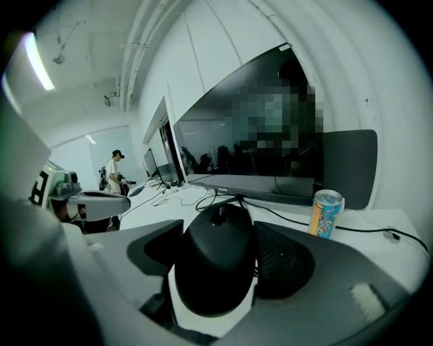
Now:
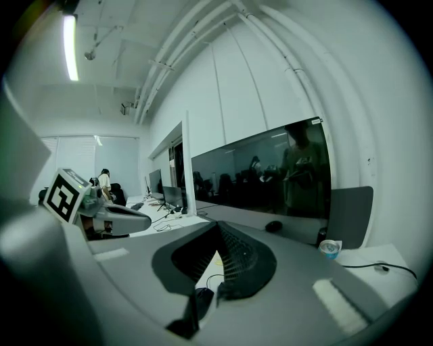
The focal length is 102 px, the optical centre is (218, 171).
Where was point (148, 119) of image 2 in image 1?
[134, 104]
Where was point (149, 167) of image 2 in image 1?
[144, 151]
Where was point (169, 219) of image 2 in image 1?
[166, 194]
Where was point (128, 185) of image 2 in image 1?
[129, 173]
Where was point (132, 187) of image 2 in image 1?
[133, 174]
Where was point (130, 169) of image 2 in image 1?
[127, 158]
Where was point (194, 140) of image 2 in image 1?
[178, 110]
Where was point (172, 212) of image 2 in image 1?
[168, 187]
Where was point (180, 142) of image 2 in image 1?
[168, 118]
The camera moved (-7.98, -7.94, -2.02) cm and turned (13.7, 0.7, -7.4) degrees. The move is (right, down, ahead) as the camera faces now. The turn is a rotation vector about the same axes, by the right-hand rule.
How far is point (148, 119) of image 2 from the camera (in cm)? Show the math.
In image 1: (134, 104)
Lens distortion: too large to triangulate
Estimated depth ≈ 256.6 cm
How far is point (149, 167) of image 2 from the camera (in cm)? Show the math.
In image 1: (144, 151)
Lens distortion: too large to triangulate
Estimated depth ≈ 262.5 cm
